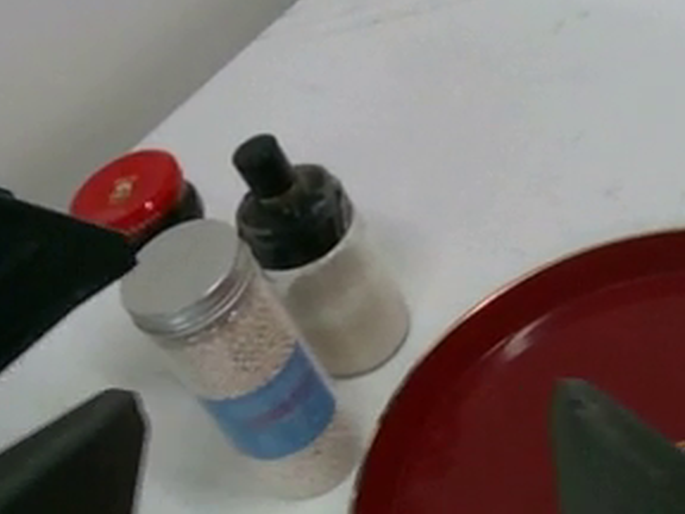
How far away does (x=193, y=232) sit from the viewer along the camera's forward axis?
16.46 inches

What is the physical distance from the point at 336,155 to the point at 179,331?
0.32 m

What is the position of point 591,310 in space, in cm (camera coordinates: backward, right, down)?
(-49.0, 13.2, 2.8)

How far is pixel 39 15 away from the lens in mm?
798

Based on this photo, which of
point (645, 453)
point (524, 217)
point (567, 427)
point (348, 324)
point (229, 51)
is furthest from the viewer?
point (229, 51)

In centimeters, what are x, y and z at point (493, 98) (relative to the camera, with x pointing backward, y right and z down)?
(-66.5, 10.7, -11.2)

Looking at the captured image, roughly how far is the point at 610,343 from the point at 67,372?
358mm

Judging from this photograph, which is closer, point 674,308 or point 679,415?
point 679,415

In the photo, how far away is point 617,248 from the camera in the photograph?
0.49 metres

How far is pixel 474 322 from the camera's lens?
490 millimetres

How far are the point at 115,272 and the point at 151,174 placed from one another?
0.672ft

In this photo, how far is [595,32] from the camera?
0.67 metres

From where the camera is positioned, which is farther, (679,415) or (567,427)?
(679,415)

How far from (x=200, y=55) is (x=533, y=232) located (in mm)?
482

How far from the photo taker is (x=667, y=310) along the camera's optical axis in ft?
1.55

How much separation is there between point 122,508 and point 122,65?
0.78 m

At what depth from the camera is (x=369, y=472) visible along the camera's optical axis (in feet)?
1.47

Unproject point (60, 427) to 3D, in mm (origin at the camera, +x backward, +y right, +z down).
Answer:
(-124, -37, 23)

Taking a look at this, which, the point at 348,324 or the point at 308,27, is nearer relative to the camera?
the point at 348,324

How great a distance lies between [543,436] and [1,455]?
1.208 feet

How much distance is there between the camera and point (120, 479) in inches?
5.33

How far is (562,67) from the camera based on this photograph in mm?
659

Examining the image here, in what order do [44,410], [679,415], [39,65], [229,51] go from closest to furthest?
[679,415] → [44,410] → [39,65] → [229,51]
